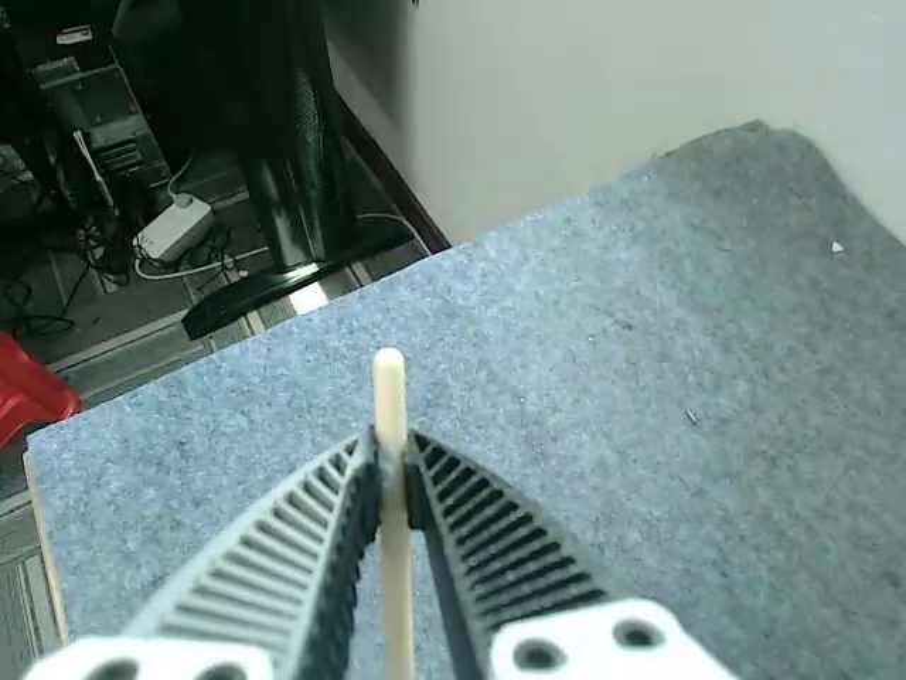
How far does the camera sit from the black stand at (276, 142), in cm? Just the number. 107
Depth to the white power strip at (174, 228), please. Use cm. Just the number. 138
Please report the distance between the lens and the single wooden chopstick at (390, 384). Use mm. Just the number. 125
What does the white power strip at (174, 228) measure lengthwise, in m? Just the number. 0.17
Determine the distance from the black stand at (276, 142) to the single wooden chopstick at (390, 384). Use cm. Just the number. 104
